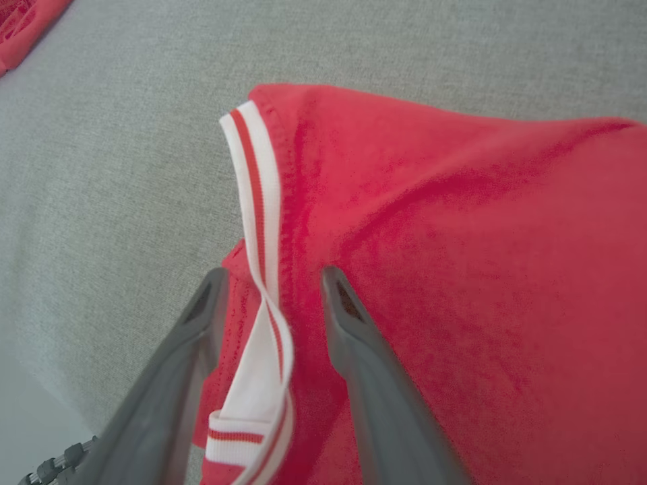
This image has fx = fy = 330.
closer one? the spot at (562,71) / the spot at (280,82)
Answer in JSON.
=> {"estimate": "spot at (562,71)"}
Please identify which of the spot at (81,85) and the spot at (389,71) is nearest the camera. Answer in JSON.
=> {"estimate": "spot at (389,71)"}
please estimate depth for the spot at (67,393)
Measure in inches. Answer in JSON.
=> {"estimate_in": 7.0}
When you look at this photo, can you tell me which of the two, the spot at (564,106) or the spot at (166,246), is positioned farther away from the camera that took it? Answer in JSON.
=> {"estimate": "spot at (166,246)"}
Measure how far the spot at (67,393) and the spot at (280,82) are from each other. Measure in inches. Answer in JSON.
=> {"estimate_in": 8.7}
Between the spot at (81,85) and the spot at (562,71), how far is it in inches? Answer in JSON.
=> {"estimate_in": 11.5}
